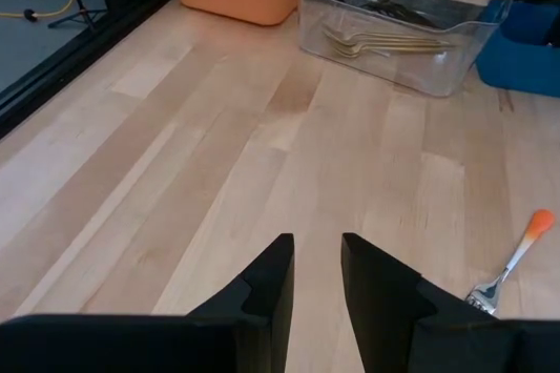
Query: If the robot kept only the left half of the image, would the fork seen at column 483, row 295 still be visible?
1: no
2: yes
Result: 1
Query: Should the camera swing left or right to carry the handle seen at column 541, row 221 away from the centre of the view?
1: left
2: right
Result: 1
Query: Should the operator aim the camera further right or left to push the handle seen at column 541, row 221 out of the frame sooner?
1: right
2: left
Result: 2
